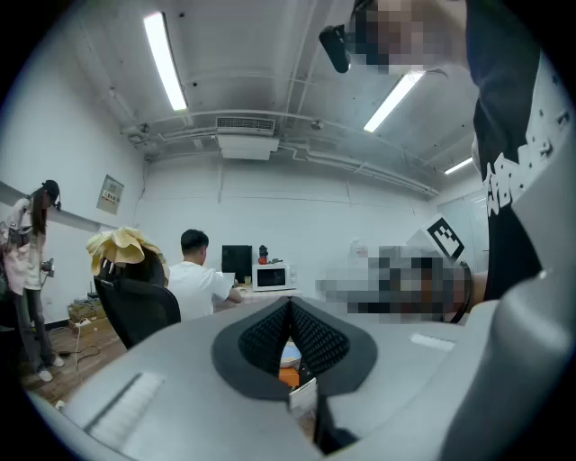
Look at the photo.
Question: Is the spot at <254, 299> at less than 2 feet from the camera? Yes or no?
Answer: No.

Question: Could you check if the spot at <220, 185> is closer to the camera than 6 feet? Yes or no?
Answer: No.

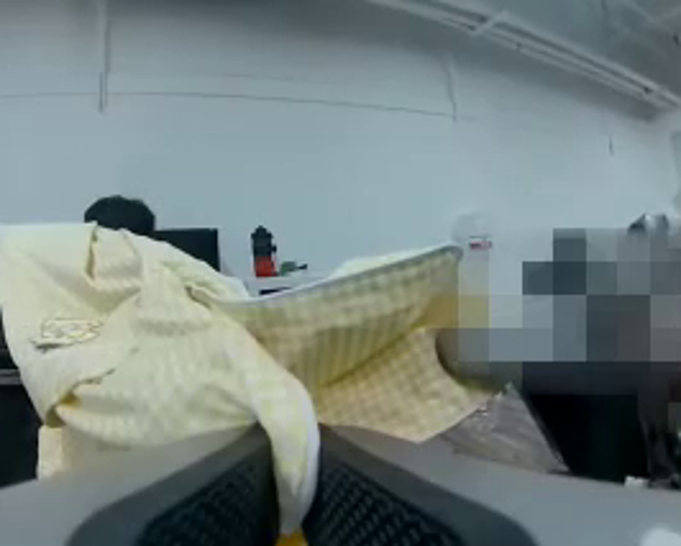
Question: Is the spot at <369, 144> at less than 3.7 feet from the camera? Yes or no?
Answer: No.

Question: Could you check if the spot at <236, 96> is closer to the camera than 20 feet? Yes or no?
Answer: Yes.

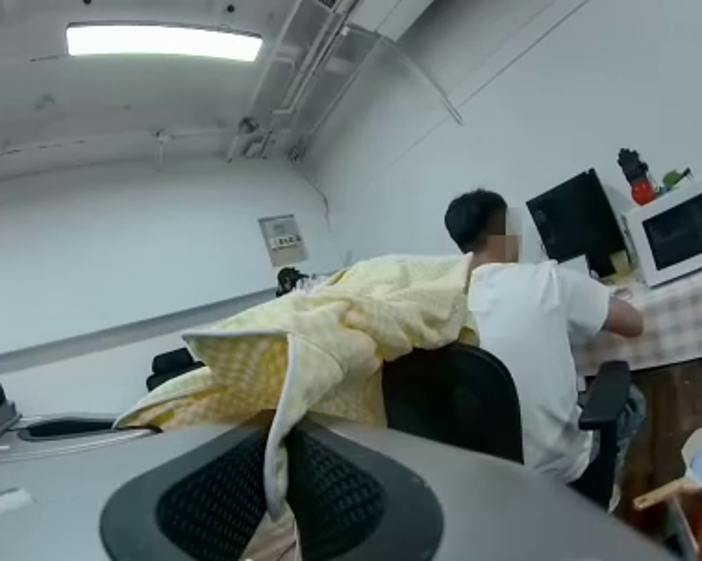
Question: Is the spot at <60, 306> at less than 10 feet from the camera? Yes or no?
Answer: Yes.

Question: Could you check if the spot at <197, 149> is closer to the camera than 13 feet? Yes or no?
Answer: Yes.

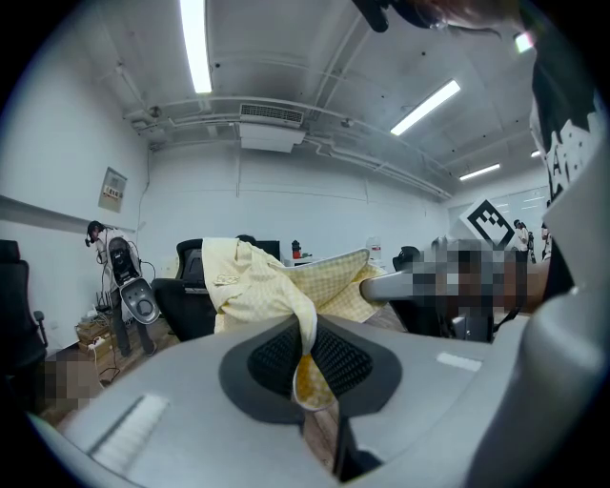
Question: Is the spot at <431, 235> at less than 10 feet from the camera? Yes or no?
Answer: No.

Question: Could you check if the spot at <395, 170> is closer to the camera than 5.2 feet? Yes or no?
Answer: No.

